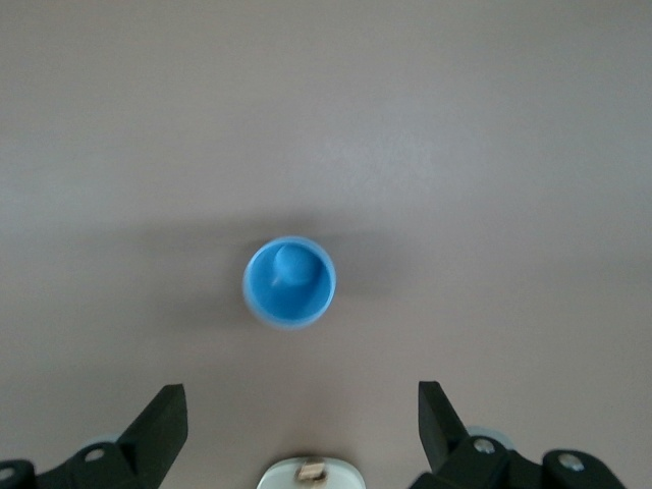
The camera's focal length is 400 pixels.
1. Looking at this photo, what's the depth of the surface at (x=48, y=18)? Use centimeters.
The camera is 42.9 cm from the surface at (x=48, y=18).
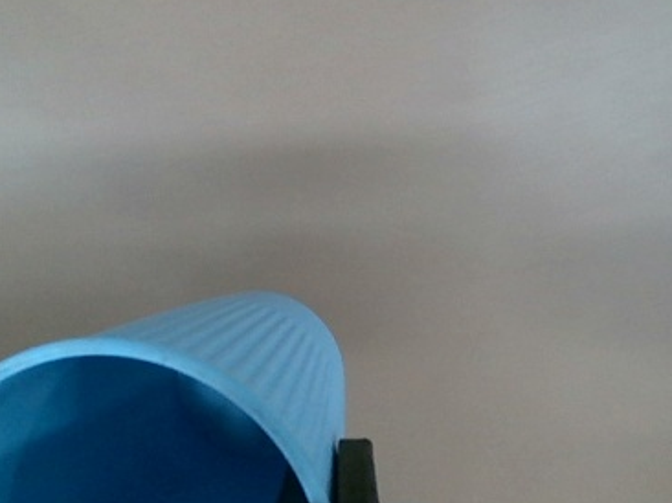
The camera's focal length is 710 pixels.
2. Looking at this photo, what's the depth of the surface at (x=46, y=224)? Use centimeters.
The camera is 44.0 cm from the surface at (x=46, y=224).
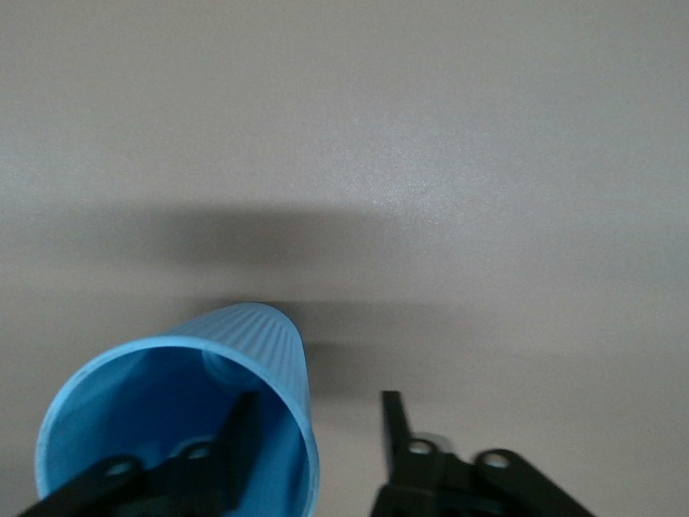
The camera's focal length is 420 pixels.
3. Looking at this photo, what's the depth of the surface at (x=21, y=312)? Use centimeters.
The camera is 22.0 cm from the surface at (x=21, y=312).
